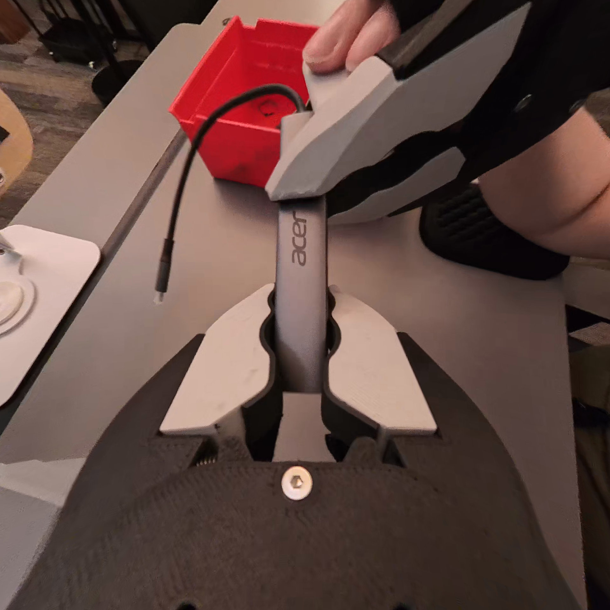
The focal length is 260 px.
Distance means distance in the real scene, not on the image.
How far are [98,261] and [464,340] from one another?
0.477 meters

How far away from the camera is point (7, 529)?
24.2 centimetres

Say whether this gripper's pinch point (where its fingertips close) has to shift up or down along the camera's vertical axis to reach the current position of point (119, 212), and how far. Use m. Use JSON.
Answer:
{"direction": "up", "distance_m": 0.128}

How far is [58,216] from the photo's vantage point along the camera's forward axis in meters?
0.376

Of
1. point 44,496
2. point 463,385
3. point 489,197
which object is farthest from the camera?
point 489,197

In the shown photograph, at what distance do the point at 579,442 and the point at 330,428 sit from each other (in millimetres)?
409

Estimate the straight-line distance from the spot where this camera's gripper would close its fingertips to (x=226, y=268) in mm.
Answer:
225

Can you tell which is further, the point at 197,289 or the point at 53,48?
the point at 53,48

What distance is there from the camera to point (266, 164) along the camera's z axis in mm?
336

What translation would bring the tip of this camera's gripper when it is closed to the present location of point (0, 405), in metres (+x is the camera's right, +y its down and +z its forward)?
(-0.331, 0.119, 0.134)

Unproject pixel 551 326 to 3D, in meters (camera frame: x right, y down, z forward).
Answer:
(0.292, 0.026, 0.304)

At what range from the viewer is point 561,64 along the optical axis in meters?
0.091

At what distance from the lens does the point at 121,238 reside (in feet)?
1.187

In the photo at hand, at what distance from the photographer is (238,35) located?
1.232 ft

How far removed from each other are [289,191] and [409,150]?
2.33 inches

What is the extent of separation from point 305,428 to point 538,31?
0.296m

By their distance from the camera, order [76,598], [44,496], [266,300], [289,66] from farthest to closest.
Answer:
[289,66] > [44,496] > [266,300] > [76,598]

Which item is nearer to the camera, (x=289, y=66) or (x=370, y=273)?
(x=370, y=273)

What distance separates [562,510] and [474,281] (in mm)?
241

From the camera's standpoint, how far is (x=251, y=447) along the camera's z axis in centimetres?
26.4

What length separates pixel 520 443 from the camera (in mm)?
261

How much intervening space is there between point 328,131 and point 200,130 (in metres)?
0.227

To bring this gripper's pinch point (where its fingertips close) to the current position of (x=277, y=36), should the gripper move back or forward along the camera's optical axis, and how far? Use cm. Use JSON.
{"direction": "forward", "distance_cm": 22.9}

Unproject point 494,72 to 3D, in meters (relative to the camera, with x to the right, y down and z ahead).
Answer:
(0.063, -0.078, 0.086)

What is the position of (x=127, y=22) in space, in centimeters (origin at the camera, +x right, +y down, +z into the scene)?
(-130.1, -207.4, 187.6)

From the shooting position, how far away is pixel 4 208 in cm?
130.3

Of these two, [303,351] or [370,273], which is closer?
[303,351]
